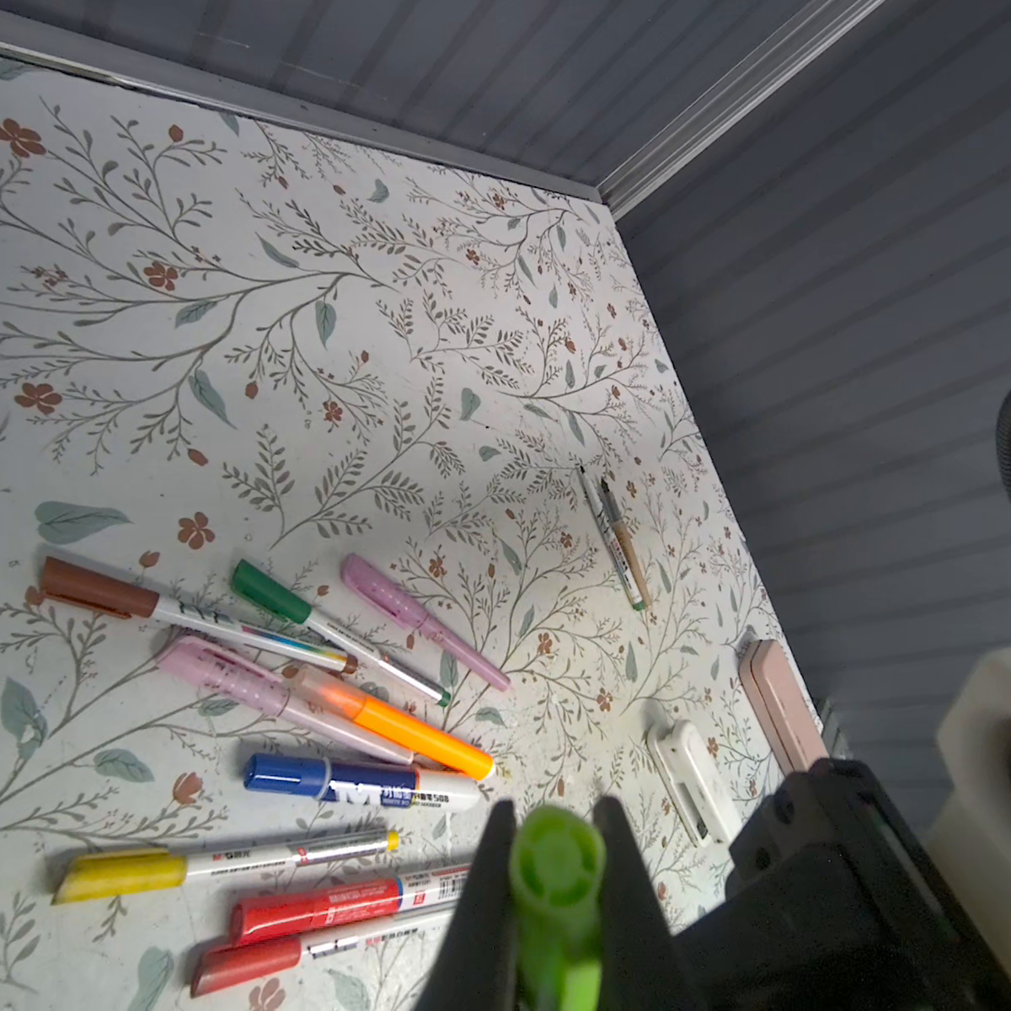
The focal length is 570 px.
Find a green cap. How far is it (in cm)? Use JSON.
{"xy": [558, 851], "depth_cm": 7.4}
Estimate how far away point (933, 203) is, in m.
0.60
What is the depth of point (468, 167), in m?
0.56
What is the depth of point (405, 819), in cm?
31.5
